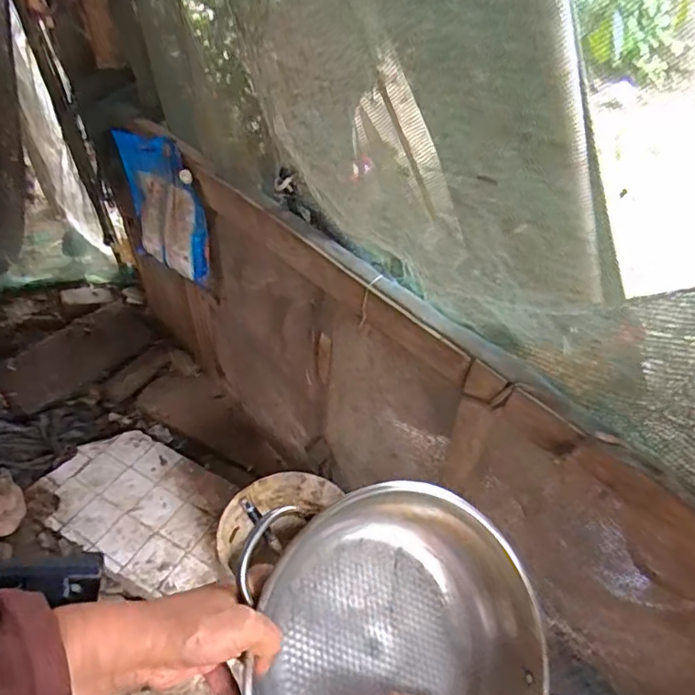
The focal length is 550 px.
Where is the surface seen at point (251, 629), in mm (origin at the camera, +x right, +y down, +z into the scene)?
(-64, 188, 370)

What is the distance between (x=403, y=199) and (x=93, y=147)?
1045 millimetres

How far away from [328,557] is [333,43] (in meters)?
0.54

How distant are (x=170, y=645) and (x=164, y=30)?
5.240 ft

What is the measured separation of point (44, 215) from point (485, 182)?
209.5 centimetres

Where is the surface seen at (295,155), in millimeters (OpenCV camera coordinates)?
(-72, -265, 766)

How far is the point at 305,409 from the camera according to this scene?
125.4 centimetres

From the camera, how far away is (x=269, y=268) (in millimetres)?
1085

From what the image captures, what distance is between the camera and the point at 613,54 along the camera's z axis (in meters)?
2.19

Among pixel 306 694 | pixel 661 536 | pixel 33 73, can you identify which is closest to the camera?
pixel 306 694

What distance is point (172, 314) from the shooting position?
171.1 cm

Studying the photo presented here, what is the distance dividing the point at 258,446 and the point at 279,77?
1.07m

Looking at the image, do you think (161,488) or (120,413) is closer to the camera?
(161,488)

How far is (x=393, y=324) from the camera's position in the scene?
86.1 centimetres

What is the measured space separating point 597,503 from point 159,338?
1.39 m

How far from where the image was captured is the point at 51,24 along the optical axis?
4.741 feet

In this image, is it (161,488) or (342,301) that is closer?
(342,301)

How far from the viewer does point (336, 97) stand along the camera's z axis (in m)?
0.67

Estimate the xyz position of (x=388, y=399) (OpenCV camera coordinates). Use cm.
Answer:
(7.4, 9.4, 100.1)

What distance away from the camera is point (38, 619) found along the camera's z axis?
340 millimetres

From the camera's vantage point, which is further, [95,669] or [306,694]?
[306,694]

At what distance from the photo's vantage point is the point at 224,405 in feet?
5.37

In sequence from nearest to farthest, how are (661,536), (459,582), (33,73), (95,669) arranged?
(95,669) → (459,582) → (661,536) → (33,73)
